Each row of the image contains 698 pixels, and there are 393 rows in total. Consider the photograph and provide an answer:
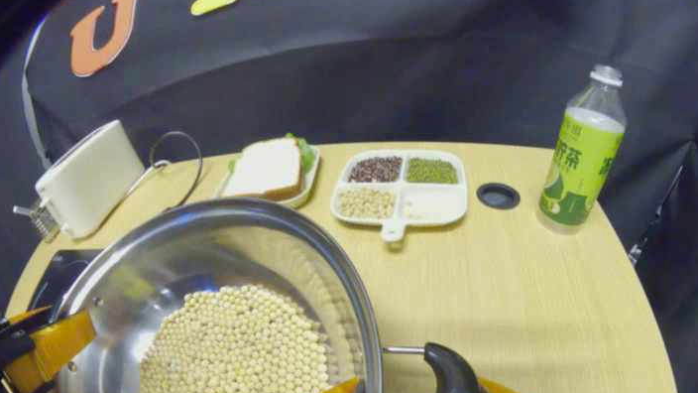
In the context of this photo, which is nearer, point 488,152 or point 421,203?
point 421,203

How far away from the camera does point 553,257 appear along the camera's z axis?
282 mm

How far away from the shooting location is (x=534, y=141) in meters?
0.58

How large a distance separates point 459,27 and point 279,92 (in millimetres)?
366

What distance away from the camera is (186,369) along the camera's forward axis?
0.19 m

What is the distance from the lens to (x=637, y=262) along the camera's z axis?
0.69 metres

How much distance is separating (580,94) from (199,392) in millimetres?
437

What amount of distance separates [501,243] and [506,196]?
101 mm

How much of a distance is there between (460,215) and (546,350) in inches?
7.37

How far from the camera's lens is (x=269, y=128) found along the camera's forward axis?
666 mm

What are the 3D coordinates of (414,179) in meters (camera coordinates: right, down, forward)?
(0.085, -0.027, 0.413)

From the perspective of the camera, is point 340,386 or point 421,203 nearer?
point 340,386

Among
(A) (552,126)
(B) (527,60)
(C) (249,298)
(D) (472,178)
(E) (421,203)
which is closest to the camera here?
(C) (249,298)

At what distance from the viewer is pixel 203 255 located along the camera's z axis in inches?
9.49

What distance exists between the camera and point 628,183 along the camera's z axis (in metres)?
0.57

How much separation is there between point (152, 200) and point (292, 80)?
0.36 m

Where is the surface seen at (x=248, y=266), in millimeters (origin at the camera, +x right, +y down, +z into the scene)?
(-81, 58, 239)

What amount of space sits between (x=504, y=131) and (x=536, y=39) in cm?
23.7

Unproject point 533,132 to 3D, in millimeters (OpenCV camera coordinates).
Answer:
(369, -170, 574)

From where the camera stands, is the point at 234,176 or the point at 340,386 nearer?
the point at 340,386

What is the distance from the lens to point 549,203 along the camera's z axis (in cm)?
30.7

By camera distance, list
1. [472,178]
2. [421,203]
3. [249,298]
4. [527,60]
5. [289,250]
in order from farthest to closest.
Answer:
[527,60], [472,178], [421,203], [249,298], [289,250]

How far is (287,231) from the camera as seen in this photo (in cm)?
20.3
